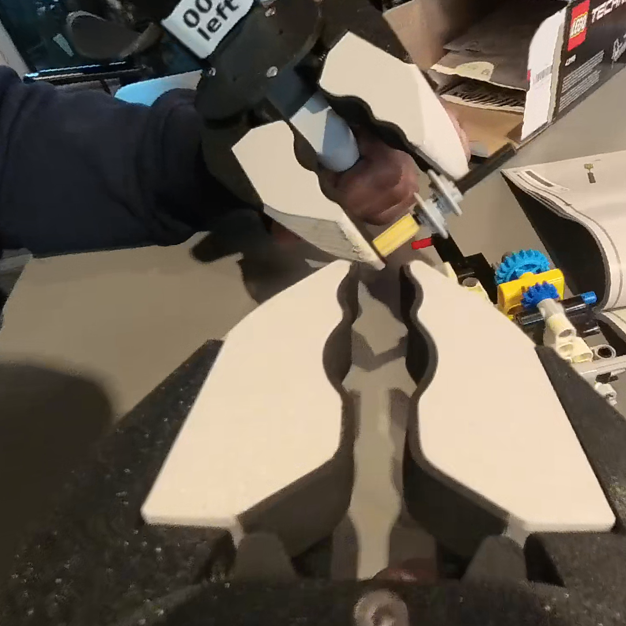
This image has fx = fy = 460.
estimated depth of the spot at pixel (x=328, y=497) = 7.3 centimetres
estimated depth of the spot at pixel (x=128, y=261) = 34.2 centimetres
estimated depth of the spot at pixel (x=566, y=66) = 33.6 centimetres
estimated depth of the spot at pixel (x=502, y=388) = 8.1 centimetres
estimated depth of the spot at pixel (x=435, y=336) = 9.5 centimetres
